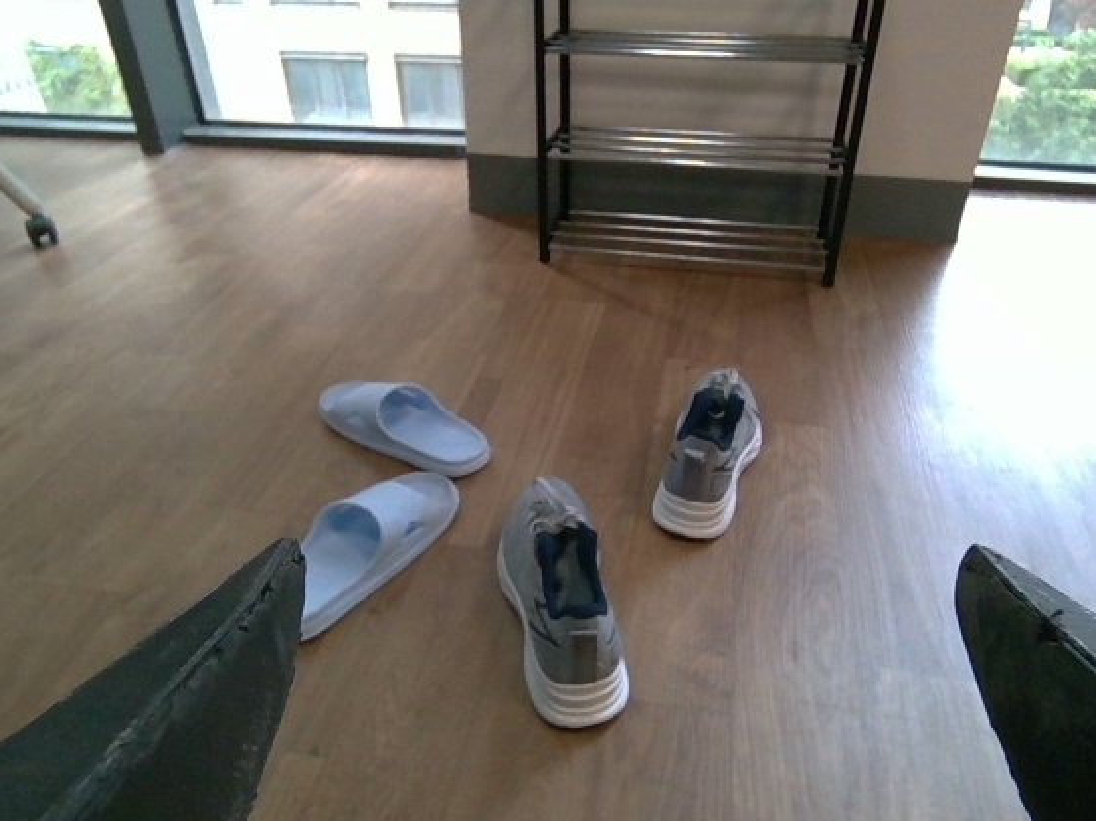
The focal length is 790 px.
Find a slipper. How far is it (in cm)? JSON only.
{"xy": [365, 537], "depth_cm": 77.3}
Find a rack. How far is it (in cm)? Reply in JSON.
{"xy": [730, 242], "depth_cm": 147.1}
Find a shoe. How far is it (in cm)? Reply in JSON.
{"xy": [547, 558], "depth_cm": 66.6}
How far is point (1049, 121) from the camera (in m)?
1.76
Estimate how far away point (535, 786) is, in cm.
60.0
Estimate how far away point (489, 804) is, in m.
0.59
